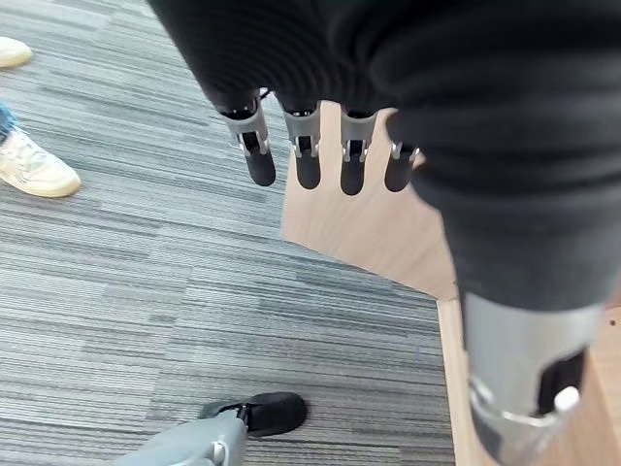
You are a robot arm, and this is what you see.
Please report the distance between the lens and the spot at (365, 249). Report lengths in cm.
About 59.0 cm.
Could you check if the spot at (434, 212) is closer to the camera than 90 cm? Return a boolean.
True
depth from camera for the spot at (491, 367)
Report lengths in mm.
Approximately 71 mm.
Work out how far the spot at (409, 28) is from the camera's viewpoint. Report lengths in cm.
4.9 cm.
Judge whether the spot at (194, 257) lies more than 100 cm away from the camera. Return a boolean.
False
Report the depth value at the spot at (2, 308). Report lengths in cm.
Its depth is about 49.2 cm.
